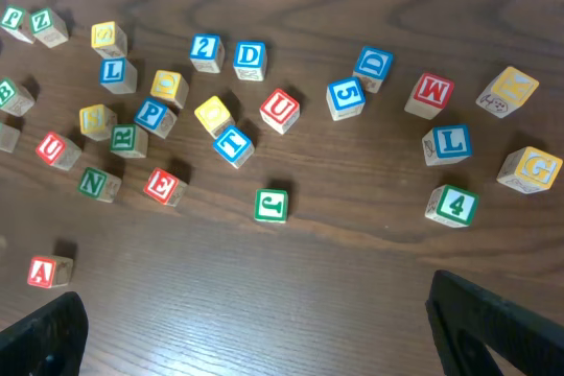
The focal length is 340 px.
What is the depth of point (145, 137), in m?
0.39
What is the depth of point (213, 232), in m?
0.37
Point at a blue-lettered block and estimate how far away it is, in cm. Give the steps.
Location: (155, 116)
Edge pixels: (140, 108), (173, 127)
Apparent span = √((173 - 140)² + (127 - 108)²) = 38 px
True span ≈ 4.0 cm
Distance = focal length · true span / apparent span = 340 · 4.0 / 38 = 35.8 cm
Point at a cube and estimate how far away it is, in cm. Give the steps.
Location: (432, 90)
Edge pixels: (414, 89), (445, 104)
Apparent span = √((445 - 414)² + (104 - 89)²) = 34 px
True span ≈ 3.2 cm
Distance = focal length · true span / apparent span = 340 · 3.2 / 34 = 32.0 cm
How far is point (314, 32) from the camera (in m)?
0.39
